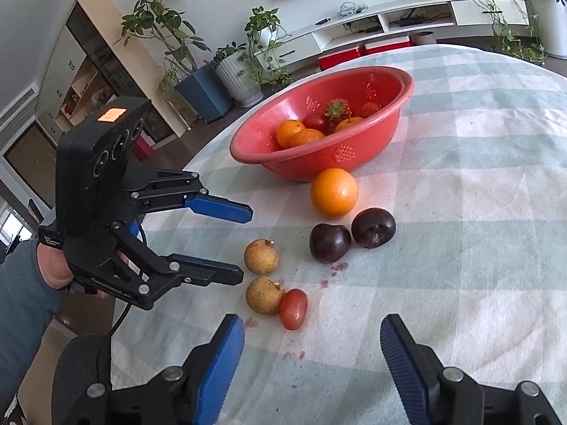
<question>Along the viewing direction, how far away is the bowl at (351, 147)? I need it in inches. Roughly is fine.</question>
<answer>Approximately 8 in</answer>
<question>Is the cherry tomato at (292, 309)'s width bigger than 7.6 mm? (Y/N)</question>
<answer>Y</answer>
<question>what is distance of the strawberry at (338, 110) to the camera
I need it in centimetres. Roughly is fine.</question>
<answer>Approximately 29 cm</answer>
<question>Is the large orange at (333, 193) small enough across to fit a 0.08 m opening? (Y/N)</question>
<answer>Y</answer>
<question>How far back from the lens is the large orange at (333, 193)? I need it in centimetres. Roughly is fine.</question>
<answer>Approximately 21 cm</answer>
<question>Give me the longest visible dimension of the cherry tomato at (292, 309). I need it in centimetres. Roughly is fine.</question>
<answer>Approximately 3 cm</answer>
